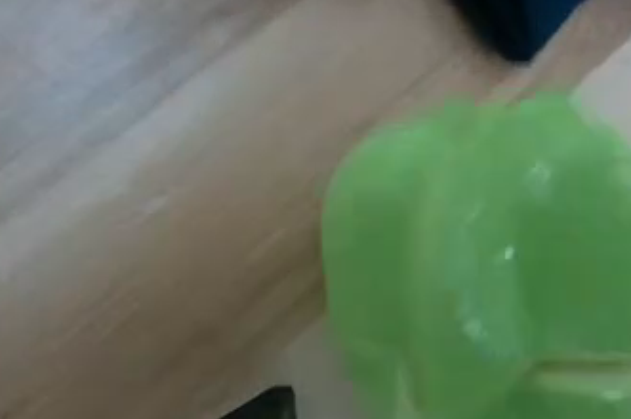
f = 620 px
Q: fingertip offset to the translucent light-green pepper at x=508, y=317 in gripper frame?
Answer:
0.7 cm to the right, 2.4 cm up and 1.6 cm back.
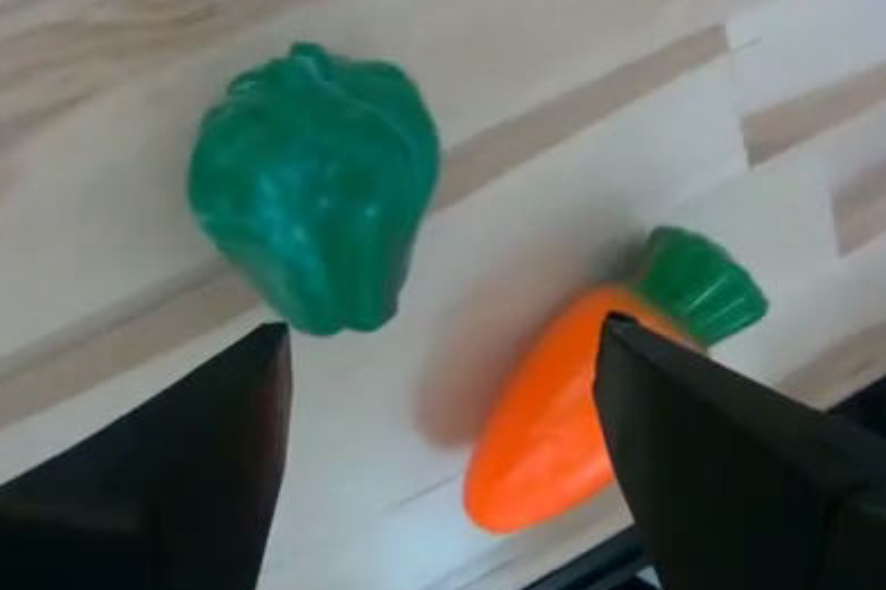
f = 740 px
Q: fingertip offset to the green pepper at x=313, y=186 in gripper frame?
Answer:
2.0 cm to the left, 1.8 cm up and 2.5 cm forward.
